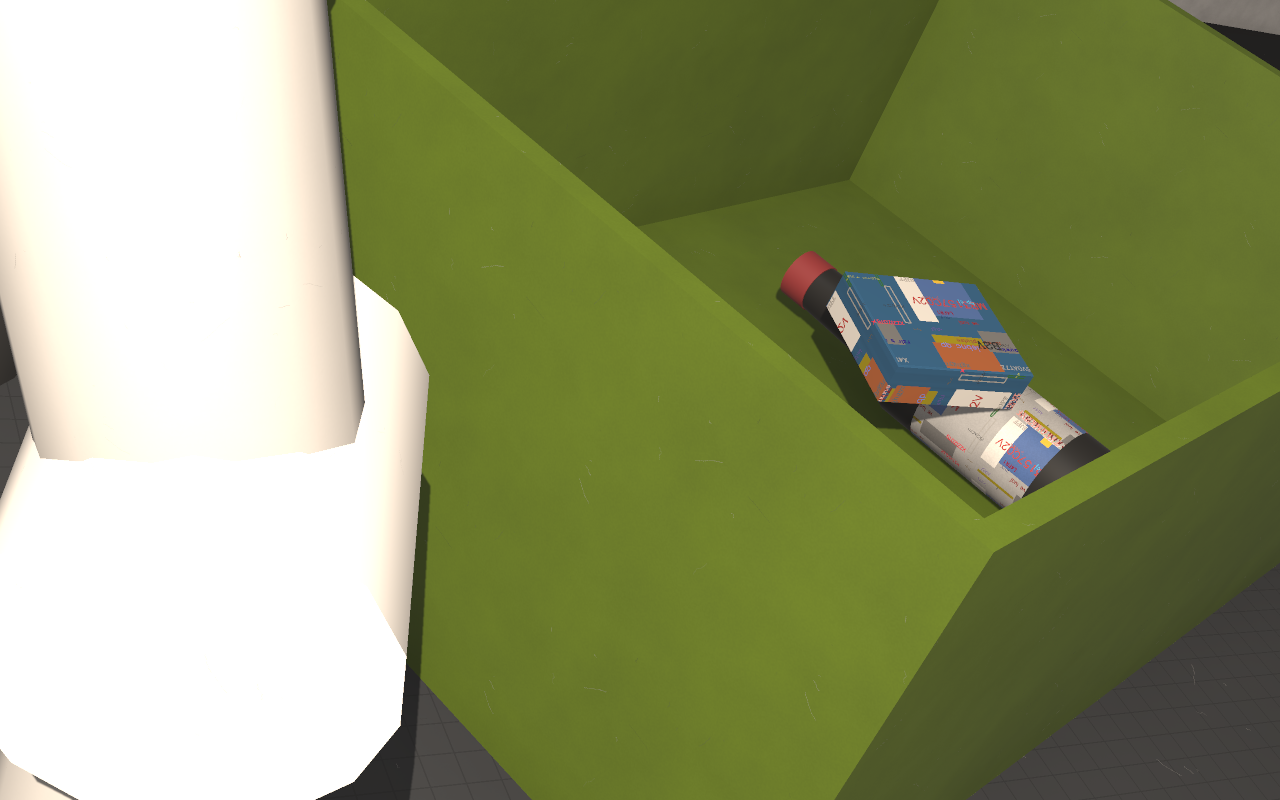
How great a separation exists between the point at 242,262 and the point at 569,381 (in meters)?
0.25

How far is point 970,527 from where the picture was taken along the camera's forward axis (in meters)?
0.50

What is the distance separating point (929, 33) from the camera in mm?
1138

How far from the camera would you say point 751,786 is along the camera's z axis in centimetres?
57.8

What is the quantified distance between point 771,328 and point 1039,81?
0.26 metres

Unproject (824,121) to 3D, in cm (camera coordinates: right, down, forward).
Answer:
(12.1, -18.2, 112.3)

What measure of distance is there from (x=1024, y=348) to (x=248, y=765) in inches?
30.57

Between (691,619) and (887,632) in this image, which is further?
(691,619)

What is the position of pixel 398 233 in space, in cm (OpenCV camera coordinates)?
(-8.9, -6.1, 63.4)

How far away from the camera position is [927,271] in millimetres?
1134

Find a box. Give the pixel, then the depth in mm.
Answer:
(928, 342), 878 mm

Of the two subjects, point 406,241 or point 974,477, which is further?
point 974,477

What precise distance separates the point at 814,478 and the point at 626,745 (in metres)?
0.14

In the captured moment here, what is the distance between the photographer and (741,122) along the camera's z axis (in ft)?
3.44

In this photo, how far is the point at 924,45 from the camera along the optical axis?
114.3 centimetres

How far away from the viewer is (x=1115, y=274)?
42.87 inches

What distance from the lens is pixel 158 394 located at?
0.36m

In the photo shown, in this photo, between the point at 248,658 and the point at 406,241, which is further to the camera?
the point at 406,241
